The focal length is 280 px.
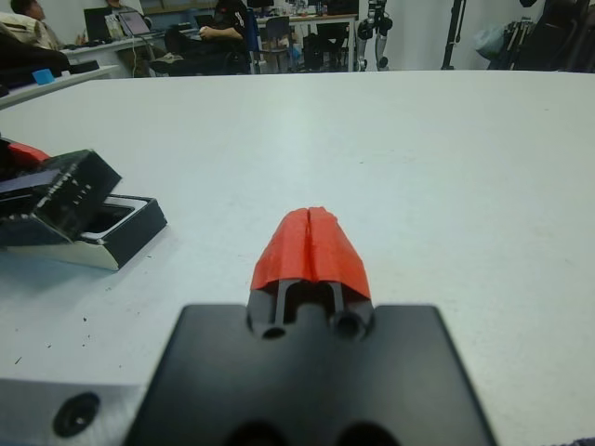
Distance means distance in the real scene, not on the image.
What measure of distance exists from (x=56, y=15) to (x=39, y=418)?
2778 mm

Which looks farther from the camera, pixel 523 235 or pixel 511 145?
pixel 511 145

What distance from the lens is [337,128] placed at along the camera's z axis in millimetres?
343

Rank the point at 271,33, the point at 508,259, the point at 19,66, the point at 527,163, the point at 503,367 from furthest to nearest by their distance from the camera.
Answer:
the point at 271,33 > the point at 19,66 > the point at 527,163 > the point at 508,259 > the point at 503,367

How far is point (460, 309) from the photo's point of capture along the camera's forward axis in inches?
5.01

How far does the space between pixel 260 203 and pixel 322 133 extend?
0.162 m

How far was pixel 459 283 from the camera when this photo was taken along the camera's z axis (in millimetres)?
140

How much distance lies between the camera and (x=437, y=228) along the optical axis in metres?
0.178

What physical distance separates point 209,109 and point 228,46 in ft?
6.574

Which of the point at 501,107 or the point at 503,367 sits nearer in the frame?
the point at 503,367

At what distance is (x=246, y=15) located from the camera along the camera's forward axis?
204.7 centimetres

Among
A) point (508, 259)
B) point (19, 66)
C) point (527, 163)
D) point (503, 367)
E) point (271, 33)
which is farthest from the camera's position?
point (271, 33)

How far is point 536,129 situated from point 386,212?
0.247 meters

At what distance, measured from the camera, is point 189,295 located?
0.472ft

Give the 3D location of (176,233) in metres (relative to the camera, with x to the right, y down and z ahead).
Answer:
(-0.088, -0.005, 0.188)

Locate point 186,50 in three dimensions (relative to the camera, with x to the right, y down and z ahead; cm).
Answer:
(-81.0, -128.1, 185.4)

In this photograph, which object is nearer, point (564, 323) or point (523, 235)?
point (564, 323)

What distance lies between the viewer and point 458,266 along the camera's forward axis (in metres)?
0.150

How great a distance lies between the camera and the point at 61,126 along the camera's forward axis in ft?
1.357

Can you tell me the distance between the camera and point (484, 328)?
120 mm

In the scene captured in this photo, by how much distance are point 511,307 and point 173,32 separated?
7.730ft

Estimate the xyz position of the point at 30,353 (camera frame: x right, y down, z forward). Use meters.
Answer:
(-0.124, 0.051, 0.121)

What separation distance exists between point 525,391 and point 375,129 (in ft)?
0.983
